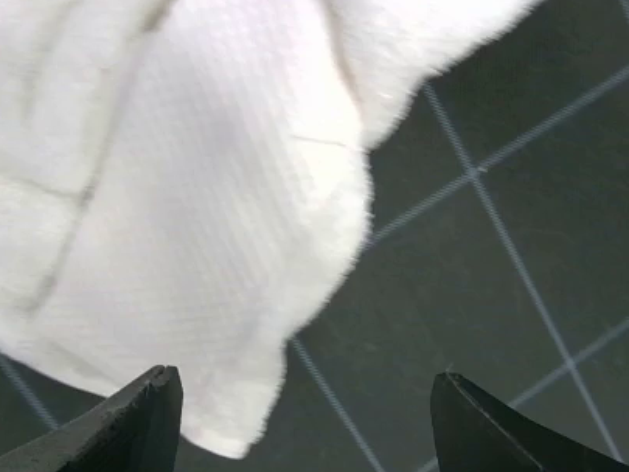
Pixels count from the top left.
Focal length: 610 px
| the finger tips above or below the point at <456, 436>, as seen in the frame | above |
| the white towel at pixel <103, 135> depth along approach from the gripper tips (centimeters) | 9.3 |
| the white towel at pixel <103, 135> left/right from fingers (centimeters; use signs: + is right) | -6.8 |
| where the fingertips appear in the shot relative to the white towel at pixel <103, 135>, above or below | below |
